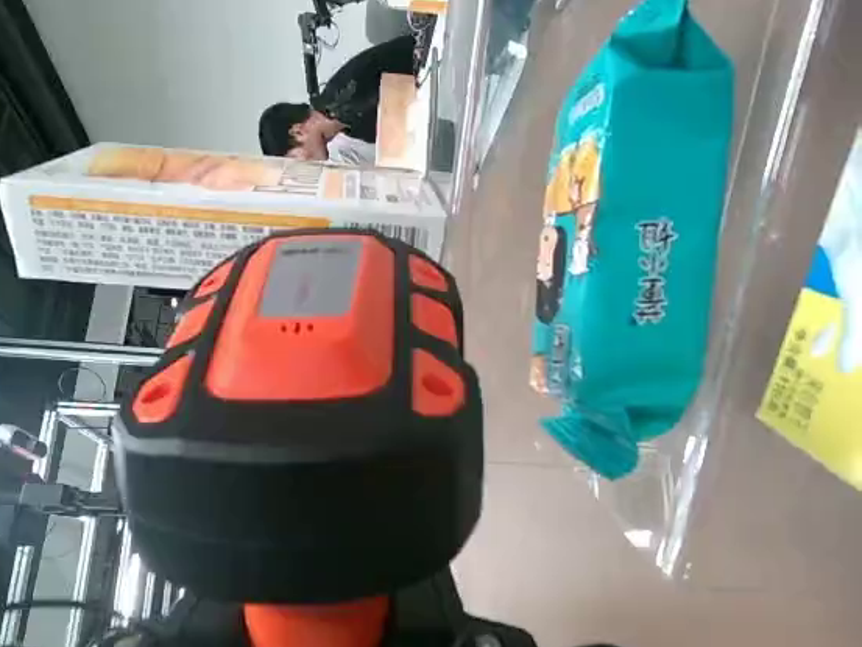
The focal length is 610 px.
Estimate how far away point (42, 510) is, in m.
0.777
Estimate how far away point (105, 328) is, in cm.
573.4
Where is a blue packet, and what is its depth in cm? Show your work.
Pixel: (641, 137)
Edge pixels: (544, 226), (716, 247)
Apparent span = √((716 - 544)² + (247 - 226)²) = 173 px
Physical span ≈ 4.5 cm
Depth = focal length · physical span / apparent span = 610 · 4.5 / 173 = 15.9 cm
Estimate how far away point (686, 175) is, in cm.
14.7
